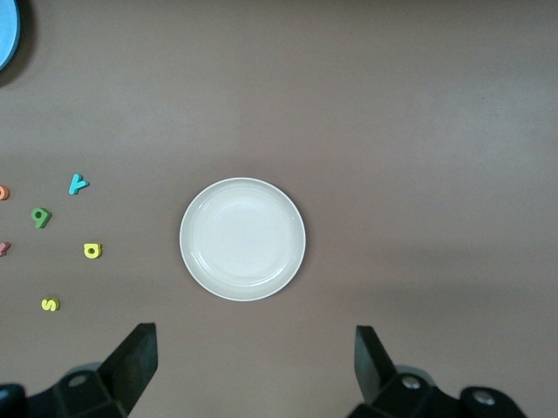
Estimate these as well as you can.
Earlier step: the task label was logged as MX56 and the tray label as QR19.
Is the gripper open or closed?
The gripper is open, with a wide gap between its two fingers.
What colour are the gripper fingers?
Black
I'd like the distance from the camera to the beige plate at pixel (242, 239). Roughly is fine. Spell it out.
twenty-two inches
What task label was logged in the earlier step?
The task label logged was MX56.
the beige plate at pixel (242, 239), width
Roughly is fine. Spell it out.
eight inches
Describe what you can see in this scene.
A round white plate sits near the middle of a plain grey-brown surface, with several small colourful letter-shaped pieces to its left. Part of a blue round object shows in the top left corner. Two black gripper fingers reach in from the bottom edge.
